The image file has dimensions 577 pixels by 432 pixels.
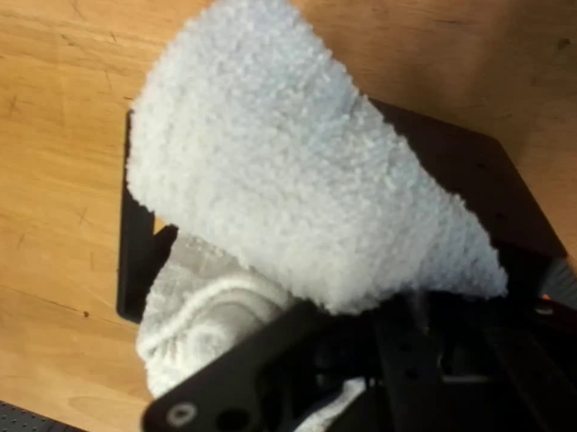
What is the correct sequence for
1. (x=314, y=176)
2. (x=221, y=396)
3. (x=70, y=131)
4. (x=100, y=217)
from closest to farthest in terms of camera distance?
(x=221, y=396), (x=314, y=176), (x=70, y=131), (x=100, y=217)

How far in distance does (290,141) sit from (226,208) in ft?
0.08

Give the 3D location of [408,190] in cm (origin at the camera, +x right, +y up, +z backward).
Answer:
(3.2, 0.7, -11.4)

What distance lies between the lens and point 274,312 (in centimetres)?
12.0

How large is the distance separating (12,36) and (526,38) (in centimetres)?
30.3

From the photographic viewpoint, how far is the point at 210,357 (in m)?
0.12

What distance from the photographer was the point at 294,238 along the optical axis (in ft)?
0.38

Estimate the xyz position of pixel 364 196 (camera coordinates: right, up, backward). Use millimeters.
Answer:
(20, 5, -112)

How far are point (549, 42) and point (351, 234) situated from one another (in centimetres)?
17.2

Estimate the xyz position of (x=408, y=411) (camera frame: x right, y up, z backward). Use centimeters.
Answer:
(2.0, -3.4, -7.4)

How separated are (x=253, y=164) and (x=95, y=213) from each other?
0.827 feet

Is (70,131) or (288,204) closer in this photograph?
(288,204)

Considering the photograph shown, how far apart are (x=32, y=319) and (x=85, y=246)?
110 millimetres

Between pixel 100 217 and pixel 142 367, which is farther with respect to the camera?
pixel 142 367

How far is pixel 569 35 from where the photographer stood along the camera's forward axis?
8.03 inches

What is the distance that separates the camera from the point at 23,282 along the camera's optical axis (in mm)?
386

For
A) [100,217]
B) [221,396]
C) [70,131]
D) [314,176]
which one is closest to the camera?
[221,396]

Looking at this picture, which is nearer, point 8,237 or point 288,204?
point 288,204

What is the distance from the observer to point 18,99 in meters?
0.31

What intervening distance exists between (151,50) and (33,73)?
0.292 ft

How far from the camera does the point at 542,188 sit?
23.5 centimetres

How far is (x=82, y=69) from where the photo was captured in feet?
0.95

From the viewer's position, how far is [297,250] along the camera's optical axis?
0.379ft
